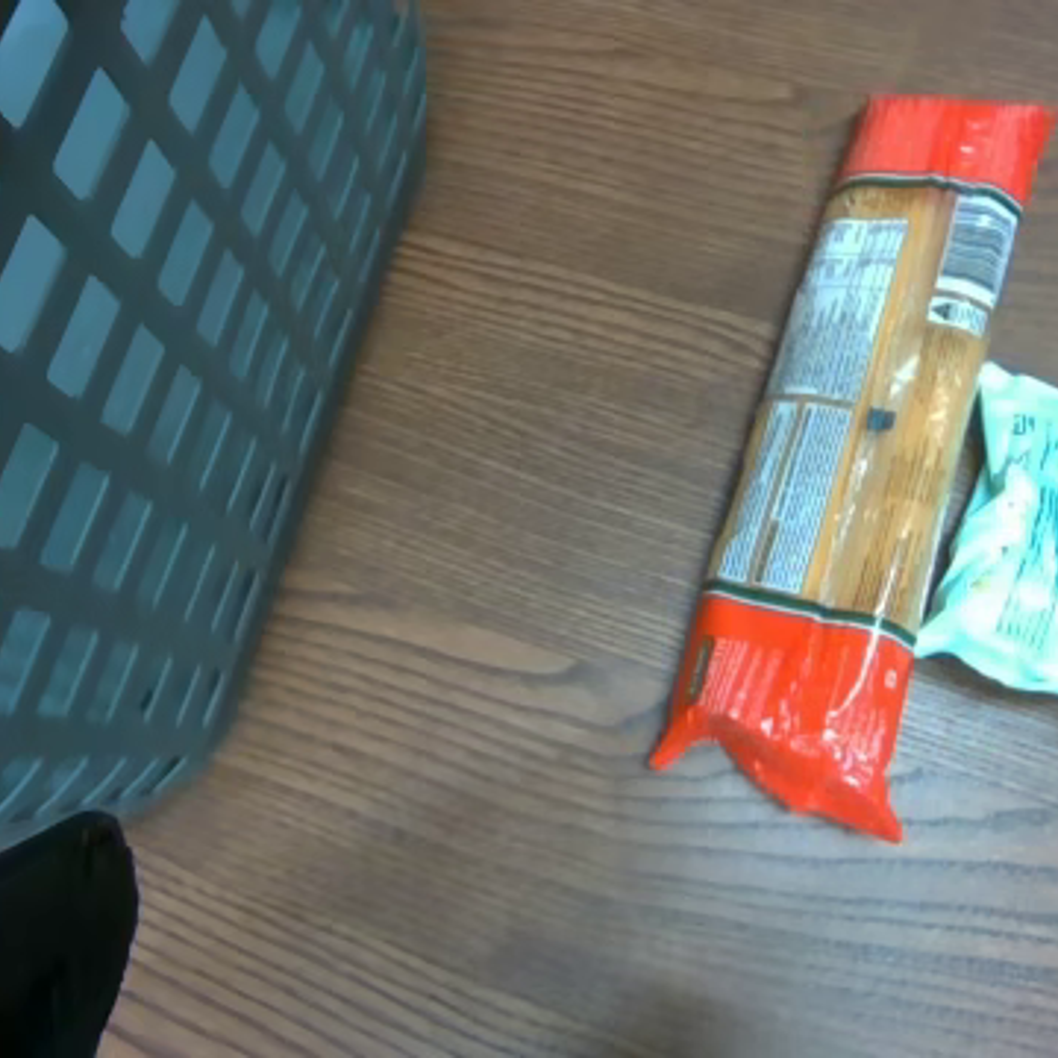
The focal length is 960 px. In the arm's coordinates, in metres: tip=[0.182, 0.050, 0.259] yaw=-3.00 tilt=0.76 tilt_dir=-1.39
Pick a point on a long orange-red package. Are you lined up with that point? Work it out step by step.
Long orange-red package: at (800, 648)
Going straight down, the gripper lands at: (644, 837)
Offset right in the image ≈ 0.054 m
Offset up in the image ≈ 0.063 m
Image right, in the arm's axes = (cos(yaw), sin(yaw)) = (cos(-3.00), sin(-3.00)) = (-0.990, -0.141)
Image up, in the arm's axes = (-sin(yaw), cos(yaw)) = (0.141, -0.990)
Move = offset right · image right + offset up · image up = 0.054 · (-0.990, -0.141) + 0.063 · (0.141, -0.990) = (-0.045, -0.070) m
New position = tip + move = (0.182, 0.050) + (-0.045, -0.070) = (0.137, -0.020) m
Distance to move = √((-0.045)² + (-0.070)²) = 0.083 m
Lined up (within 0.02 m)? 0.083 ≥ 0.02, so no
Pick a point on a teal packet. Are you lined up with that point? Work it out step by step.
Teal packet: at (1041, 615)
Going straight down, the gripper lands at: (644, 837)
Offset right in the image ≈ 0.140 m
Offset up in the image ≈ 0.075 m
Image right, in the arm's axes = (cos(yaw), sin(yaw)) = (cos(-3.00), sin(-3.00)) = (-0.990, -0.141)
Image up, in the arm's axes = (-sin(yaw), cos(yaw)) = (0.141, -0.990)
Move = offset right · image right + offset up · image up = 0.140 · (-0.990, -0.141) + 0.075 · (0.141, -0.990) = (-0.128, -0.094) m
New position = tip + move = (0.182, 0.050) + (-0.128, -0.094) = (0.054, -0.044) m
Distance to move = √((-0.128)² + (-0.094)²) = 0.159 m
Lined up (within 0.02 m)? 0.159 ≥ 0.02, so no
